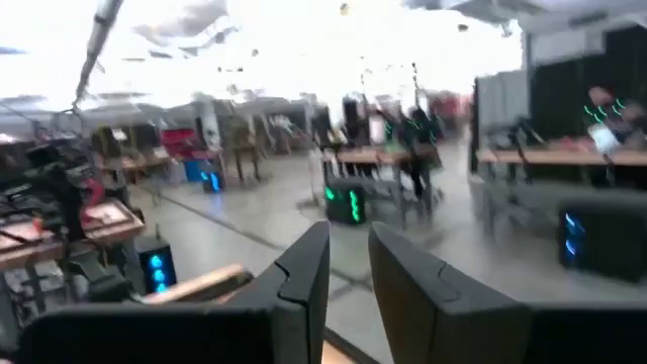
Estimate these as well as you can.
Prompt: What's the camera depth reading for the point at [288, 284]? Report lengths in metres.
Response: 0.07 m

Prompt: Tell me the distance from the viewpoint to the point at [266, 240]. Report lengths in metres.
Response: 3.87 m

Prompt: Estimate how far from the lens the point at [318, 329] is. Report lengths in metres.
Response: 0.08 m

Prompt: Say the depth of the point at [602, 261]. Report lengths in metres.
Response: 2.30 m

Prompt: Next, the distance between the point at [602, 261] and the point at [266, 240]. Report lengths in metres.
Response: 3.07 m

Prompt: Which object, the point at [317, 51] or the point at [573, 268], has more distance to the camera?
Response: the point at [317, 51]

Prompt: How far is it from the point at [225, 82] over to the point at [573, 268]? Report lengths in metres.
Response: 5.63 m

